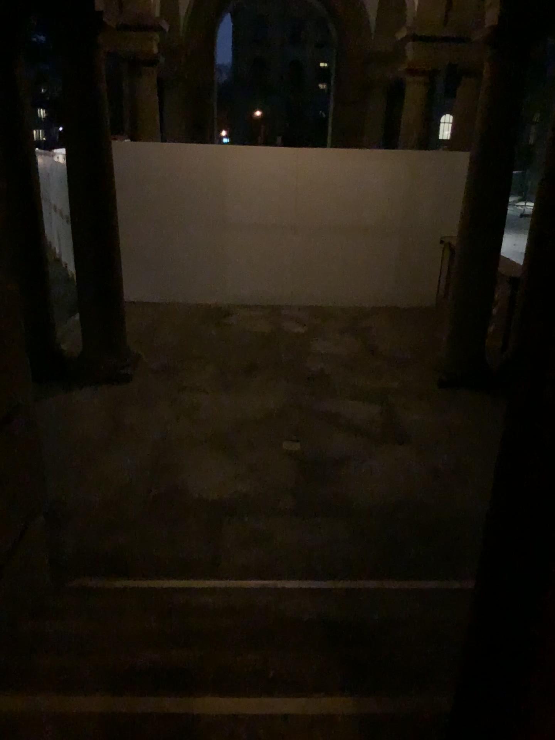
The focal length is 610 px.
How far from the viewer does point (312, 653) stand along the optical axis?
7.11ft

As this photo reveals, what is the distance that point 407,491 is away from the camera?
4.23m

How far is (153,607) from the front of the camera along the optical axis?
2.70 meters

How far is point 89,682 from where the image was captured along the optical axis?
1.91 m

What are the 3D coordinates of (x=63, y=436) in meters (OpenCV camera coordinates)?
(-1.68, 0.59, 4.84)

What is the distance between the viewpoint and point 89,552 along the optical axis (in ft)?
11.4

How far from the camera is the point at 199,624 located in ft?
8.12

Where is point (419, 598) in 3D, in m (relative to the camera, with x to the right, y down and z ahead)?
(0.69, 1.14, 2.94)

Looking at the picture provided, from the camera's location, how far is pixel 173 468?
4.44 m

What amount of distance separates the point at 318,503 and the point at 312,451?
2.29ft

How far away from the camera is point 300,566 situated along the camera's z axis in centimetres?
341

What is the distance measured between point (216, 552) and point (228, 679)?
5.38 feet

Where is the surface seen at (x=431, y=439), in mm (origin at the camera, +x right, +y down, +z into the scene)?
(1248, 626, 4945)

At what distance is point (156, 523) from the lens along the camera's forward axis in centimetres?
381
